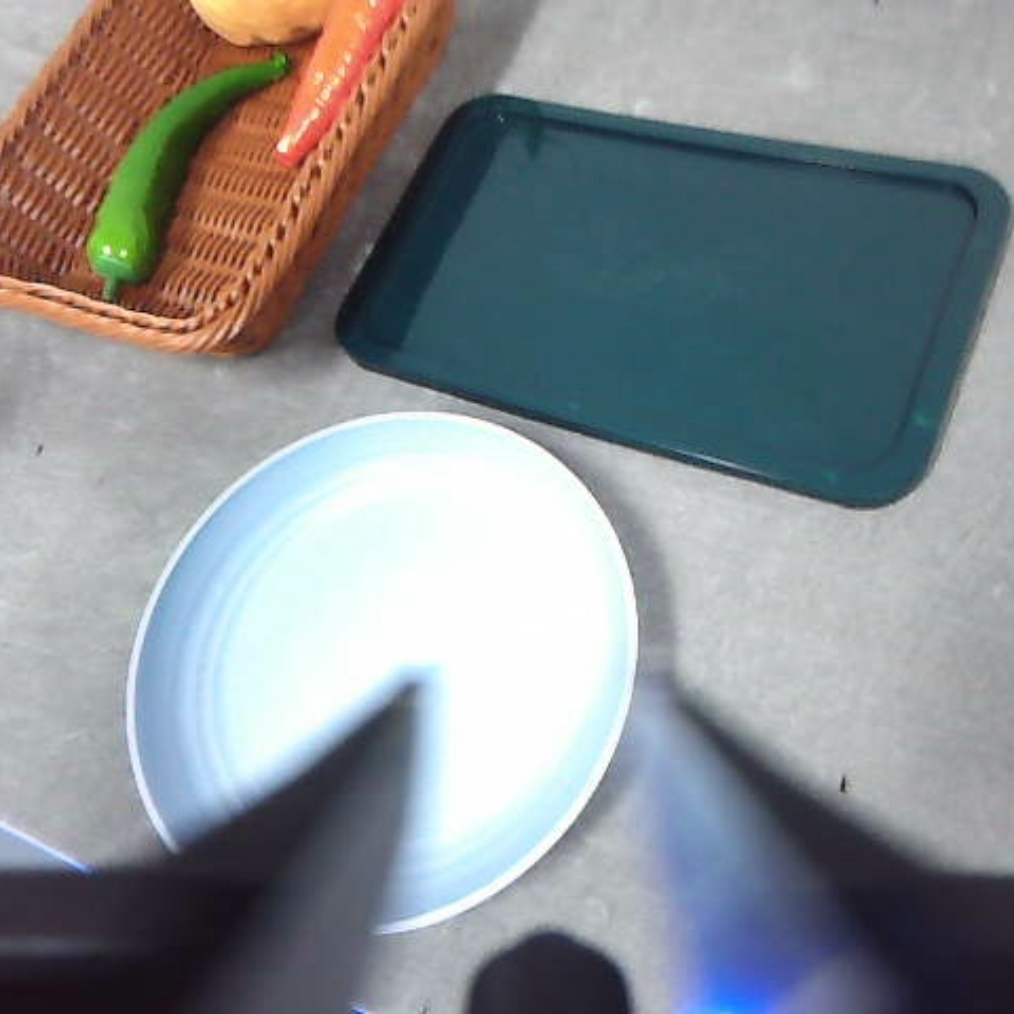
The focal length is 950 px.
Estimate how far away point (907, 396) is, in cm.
37.1
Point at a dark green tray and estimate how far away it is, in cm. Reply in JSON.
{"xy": [687, 286], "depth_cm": 41.3}
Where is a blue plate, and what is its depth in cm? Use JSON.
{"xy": [351, 573], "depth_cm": 39.5}
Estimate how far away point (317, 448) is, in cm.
41.8
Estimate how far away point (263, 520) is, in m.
0.415
